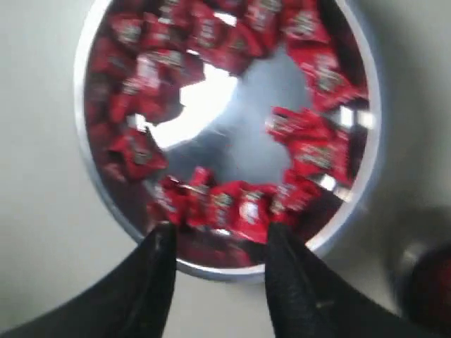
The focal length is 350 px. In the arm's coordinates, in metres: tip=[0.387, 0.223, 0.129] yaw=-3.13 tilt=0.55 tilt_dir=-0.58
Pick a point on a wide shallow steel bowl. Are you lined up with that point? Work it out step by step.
Wide shallow steel bowl: at (218, 134)
Where the gripper would land: (306, 193)
Offset right in the image ≈ -0.074 m
Offset up in the image ≈ 0.038 m
Image right, in the arm's axes = (cos(yaw), sin(yaw)) = (cos(-3.13), sin(-3.13)) = (-1.000, -0.012)
Image up, in the arm's axes = (-sin(yaw), cos(yaw)) = (0.012, -1.000)
Move = offset right × image right + offset up × image up = -0.074 × (-1.000, -0.012) + 0.038 × (0.012, -1.000) = (0.074, -0.037) m
Target = tip + move = (0.387, 0.223) + (0.074, -0.037) = (0.461, 0.186) m
Length of the move = √(0.074² + (-0.037)²) = 0.083 m
Lined up (within 0.02 m)? 0.083 ≥ 0.02, so no
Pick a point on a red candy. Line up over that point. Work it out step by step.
Red candy: at (143, 158)
Where the gripper would land: (306, 193)
Offset right in the image ≈ -0.134 m
Offset up in the image ≈ 0.017 m
Image right, in the arm's axes = (cos(yaw), sin(yaw)) = (cos(-3.13), sin(-3.13)) = (-1.000, -0.012)
Image up, in the arm's axes = (-sin(yaw), cos(yaw)) = (0.012, -1.000)
Move = offset right × image right + offset up × image up = -0.134 × (-1.000, -0.012) + 0.017 × (0.012, -1.000) = (0.134, -0.015) m
Target = tip + move = (0.387, 0.223) + (0.134, -0.015) = (0.521, 0.208) m
Length of the move = √(0.134² + (-0.015)²) = 0.135 m
Lined up to begin with (within 0.02 m)? 0.135 ≥ 0.02, so no
